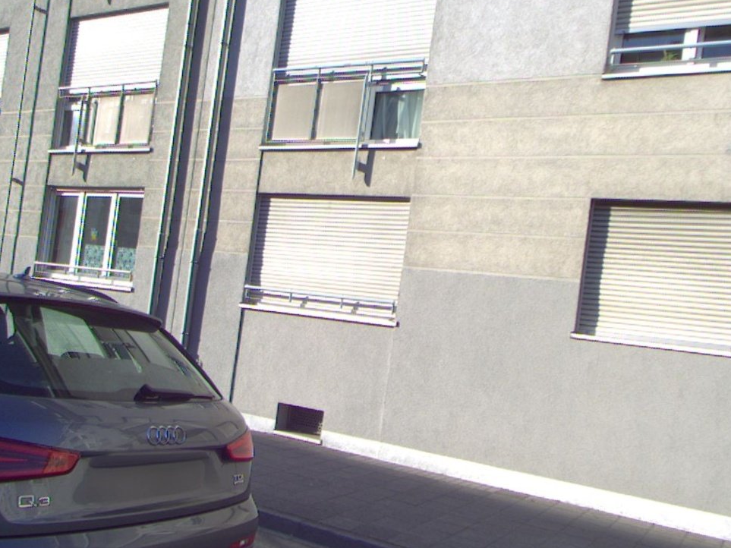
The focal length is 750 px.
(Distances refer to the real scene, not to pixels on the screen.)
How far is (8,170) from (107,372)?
11.1 m

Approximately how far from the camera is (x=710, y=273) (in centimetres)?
728

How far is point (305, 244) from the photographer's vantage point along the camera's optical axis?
31.6 ft

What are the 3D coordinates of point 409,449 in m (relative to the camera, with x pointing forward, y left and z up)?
(8.38, -0.50, -1.92)

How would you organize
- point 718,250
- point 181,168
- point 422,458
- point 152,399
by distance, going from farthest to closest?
point 181,168
point 422,458
point 718,250
point 152,399

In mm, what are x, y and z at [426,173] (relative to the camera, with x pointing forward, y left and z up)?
(8756, -690, 1103)

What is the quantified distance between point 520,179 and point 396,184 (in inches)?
59.3

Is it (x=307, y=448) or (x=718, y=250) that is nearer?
(x=718, y=250)

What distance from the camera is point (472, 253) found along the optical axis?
27.4ft

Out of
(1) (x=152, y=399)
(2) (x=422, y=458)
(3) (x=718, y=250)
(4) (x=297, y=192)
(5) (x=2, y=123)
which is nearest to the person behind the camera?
(1) (x=152, y=399)

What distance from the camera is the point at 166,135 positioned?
36.1 feet

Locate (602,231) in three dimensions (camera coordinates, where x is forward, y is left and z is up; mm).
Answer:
(7780, -2409, 410)

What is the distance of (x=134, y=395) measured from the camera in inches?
114

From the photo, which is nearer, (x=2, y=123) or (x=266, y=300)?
(x=266, y=300)

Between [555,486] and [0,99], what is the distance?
11212 millimetres

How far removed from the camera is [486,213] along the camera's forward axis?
27.4 feet

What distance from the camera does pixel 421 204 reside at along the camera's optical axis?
8.76m

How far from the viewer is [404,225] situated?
8950mm

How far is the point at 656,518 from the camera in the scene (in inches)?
277

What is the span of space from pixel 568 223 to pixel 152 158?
621 centimetres

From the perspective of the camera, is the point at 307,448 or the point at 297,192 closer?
the point at 307,448

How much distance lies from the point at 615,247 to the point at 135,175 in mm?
7043

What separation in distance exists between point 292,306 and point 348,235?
3.75 ft
